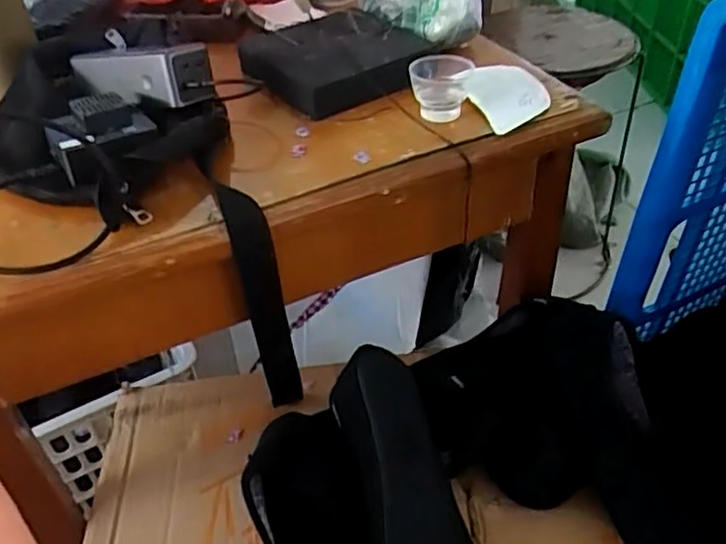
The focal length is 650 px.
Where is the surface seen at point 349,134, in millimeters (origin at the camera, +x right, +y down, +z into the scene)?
(-12, -121, 576)

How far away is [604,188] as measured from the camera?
1290mm

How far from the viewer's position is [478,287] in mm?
1178

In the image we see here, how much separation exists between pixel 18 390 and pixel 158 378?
10.85 inches

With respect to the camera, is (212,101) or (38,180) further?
(212,101)

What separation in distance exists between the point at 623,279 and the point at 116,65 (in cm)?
58.8

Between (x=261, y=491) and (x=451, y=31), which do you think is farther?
(x=451, y=31)

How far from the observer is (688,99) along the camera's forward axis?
61.5cm

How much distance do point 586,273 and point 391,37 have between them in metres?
0.795

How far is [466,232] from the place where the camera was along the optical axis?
62.2cm

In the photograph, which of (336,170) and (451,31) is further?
(451,31)

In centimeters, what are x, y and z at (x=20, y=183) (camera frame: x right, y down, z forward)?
(-26.5, -6.9, 50.6)

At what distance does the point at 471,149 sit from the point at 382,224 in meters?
0.098

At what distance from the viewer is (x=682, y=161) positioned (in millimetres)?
662

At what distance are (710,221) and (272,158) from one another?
0.539 m

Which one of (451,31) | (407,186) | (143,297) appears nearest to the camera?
(143,297)

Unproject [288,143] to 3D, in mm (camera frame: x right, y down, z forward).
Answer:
(-64, -110, 562)

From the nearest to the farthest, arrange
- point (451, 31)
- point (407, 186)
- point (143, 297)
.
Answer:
point (143, 297) → point (407, 186) → point (451, 31)

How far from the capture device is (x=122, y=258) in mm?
468

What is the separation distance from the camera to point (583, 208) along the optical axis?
50.64 inches

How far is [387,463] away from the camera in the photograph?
1.809 feet

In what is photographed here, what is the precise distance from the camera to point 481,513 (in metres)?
0.593

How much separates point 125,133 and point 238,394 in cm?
32.4
